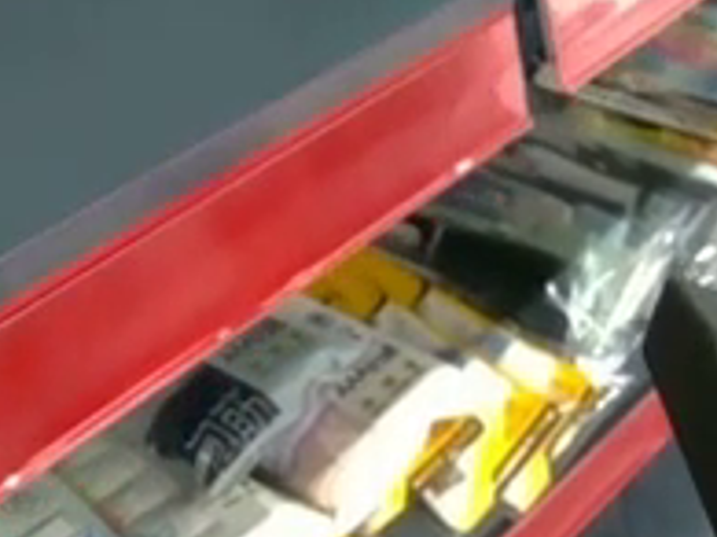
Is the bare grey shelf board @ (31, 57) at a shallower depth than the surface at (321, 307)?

yes

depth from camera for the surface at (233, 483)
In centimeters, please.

68.4 centimeters

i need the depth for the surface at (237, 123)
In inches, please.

12.2 inches

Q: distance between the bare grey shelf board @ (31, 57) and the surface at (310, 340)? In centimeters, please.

41.9 centimeters

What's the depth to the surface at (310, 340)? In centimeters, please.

73.1 centimeters

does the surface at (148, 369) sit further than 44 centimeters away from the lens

no

